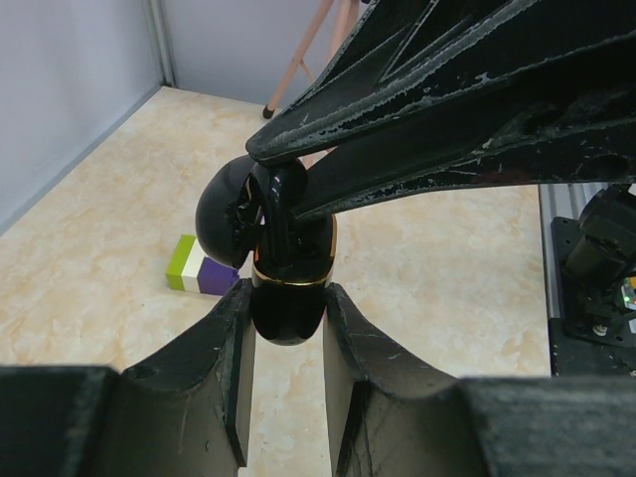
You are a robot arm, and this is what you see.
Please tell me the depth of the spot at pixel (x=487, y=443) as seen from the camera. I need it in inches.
Somewhere near 1.3 in.

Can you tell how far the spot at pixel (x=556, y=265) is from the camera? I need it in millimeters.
Looks like 574 mm.

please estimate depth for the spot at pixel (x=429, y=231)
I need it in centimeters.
Approximately 61.0 cm.

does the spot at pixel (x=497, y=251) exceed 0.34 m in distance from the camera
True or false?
true

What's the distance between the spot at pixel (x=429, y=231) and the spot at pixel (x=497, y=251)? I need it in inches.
3.6 in or so.

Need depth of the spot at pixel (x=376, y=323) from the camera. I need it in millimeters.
505 mm from the camera.

